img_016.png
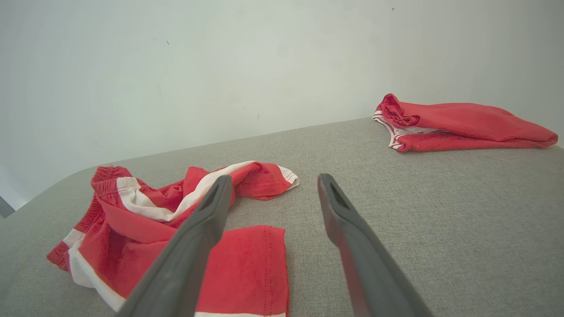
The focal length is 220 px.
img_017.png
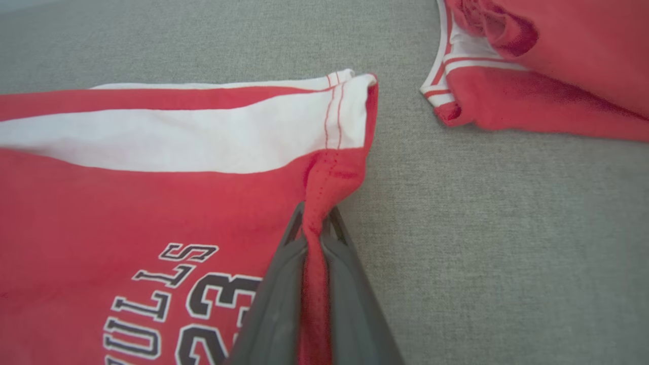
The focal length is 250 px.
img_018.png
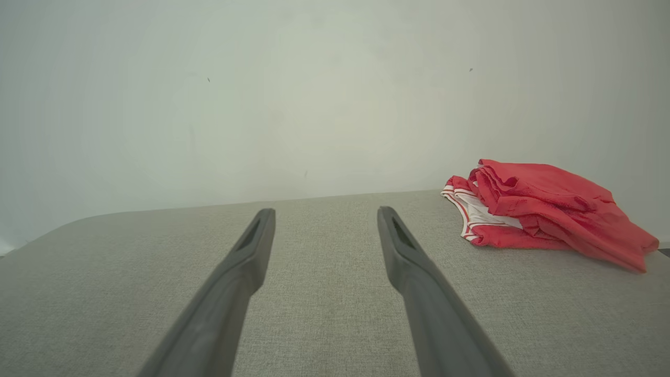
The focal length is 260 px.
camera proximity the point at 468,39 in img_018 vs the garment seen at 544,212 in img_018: garment seen at 544,212 in img_018
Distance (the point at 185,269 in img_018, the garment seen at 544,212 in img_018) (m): 0.429
